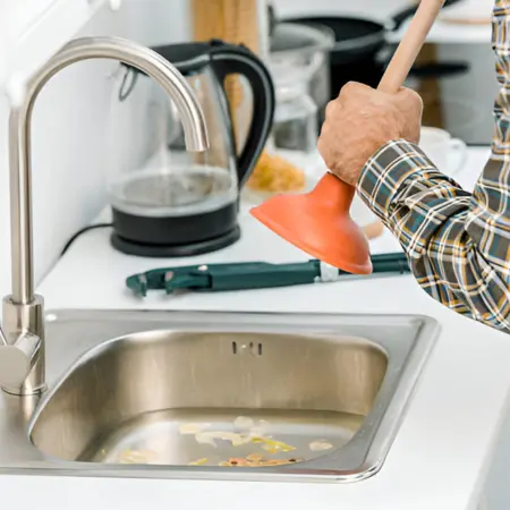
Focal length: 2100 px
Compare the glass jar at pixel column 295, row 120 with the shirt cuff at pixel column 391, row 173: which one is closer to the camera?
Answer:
the shirt cuff
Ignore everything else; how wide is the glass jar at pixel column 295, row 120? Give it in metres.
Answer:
about 0.06 m
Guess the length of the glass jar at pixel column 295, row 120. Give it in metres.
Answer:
about 0.10 m
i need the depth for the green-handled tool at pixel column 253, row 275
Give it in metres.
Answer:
about 2.63 m
